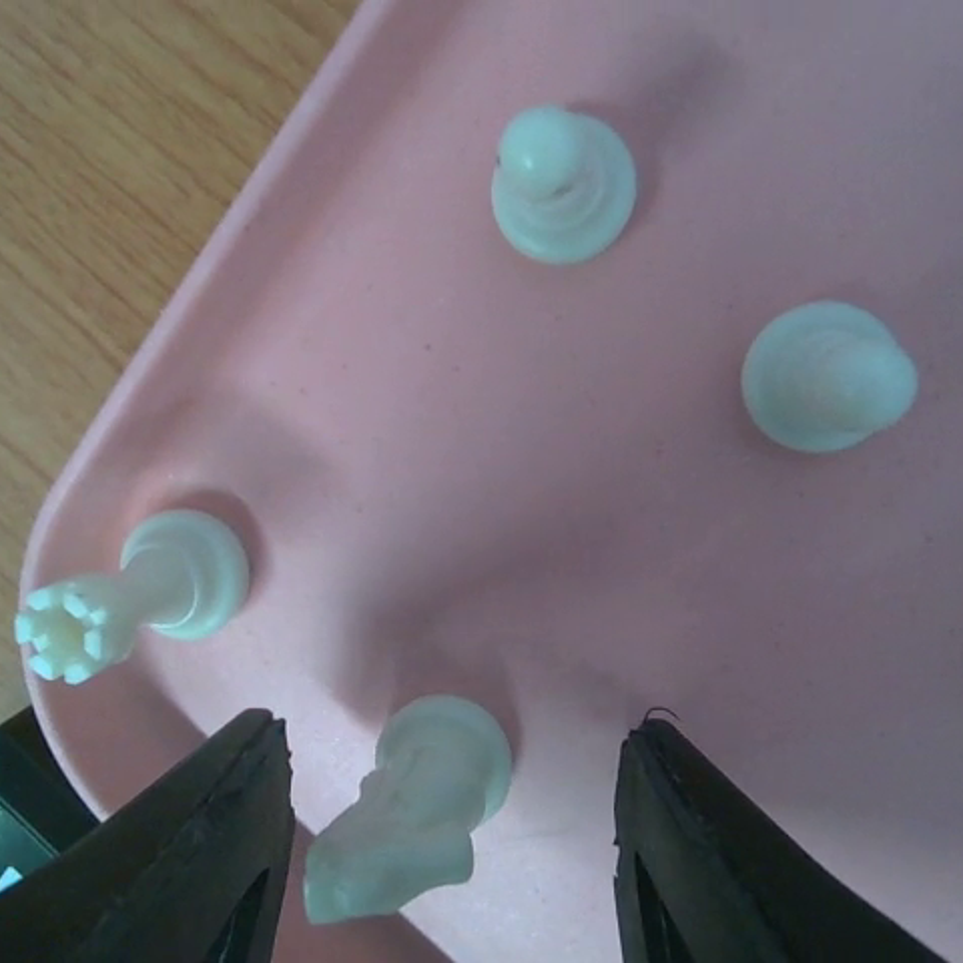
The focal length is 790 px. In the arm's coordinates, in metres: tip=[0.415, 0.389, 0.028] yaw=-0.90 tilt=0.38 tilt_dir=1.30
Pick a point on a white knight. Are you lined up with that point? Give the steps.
White knight: at (414, 813)
Spot straight below the gripper: (461, 758)
Gap right in the image ≈ -0.003 m
Gap up in the image ≈ -0.002 m
Image right, in the arm's axes = (cos(yaw), sin(yaw)) = (cos(-0.90), sin(-0.90)) = (0.622, -0.783)
Image up, in the arm's axes = (-sin(yaw), cos(yaw)) = (0.783, 0.622)
Move = gap right × image right + gap up × image up = -0.003 × (0.622, -0.783) + (-0.002) × (0.783, 0.622) = (-0.003, 0.001) m
Target = tip + move = (0.415, 0.389) + (-0.003, 0.001) = (0.412, 0.390) m
Distance to move = √((-0.003)² + 0.001²) = 0.003 m
Lined up (within 0.02 m)? 0.003 < 0.02, so yes
